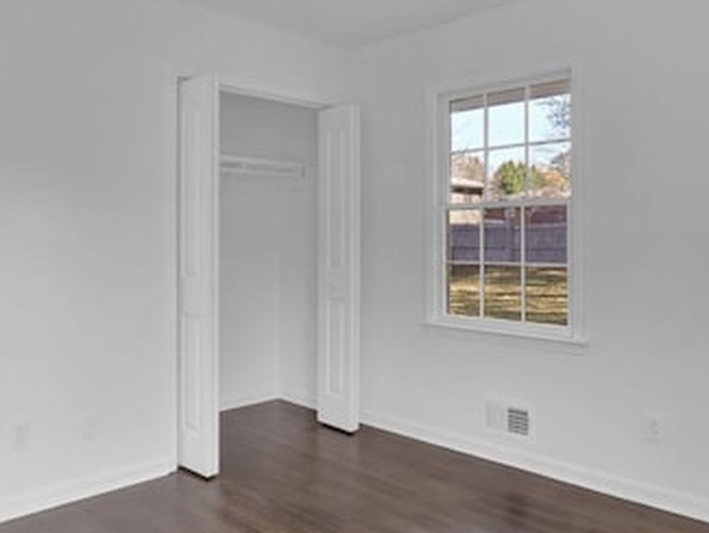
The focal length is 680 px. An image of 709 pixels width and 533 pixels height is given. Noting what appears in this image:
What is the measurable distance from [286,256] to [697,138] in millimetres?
3071

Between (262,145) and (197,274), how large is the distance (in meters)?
1.87

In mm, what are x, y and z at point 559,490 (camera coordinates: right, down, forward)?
(1075, 1186, 3772)

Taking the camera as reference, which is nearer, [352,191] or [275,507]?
[275,507]

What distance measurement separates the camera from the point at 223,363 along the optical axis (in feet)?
17.0

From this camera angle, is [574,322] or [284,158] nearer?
[574,322]

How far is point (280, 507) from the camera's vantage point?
11.1 feet

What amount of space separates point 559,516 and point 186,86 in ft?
9.74

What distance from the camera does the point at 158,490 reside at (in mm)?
3560

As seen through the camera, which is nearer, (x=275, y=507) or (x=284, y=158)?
(x=275, y=507)

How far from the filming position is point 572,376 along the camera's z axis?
3.85 metres

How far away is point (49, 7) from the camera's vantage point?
320 cm

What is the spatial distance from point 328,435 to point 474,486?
118 centimetres

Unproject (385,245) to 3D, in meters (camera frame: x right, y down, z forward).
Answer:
(0.20, -0.15, 4.71)

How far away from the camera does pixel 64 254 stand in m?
3.32

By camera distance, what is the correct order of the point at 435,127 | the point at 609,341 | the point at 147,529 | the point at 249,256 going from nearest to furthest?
the point at 147,529, the point at 609,341, the point at 435,127, the point at 249,256

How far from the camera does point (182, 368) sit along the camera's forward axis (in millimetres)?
3831

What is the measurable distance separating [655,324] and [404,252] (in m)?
1.61

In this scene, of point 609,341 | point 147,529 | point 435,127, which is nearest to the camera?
point 147,529

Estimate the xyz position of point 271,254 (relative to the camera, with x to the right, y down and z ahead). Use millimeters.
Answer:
(-692, -102, 5479)

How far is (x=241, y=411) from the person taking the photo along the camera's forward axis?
5116 mm

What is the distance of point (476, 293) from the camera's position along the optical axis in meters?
4.33

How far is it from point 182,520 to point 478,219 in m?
2.45
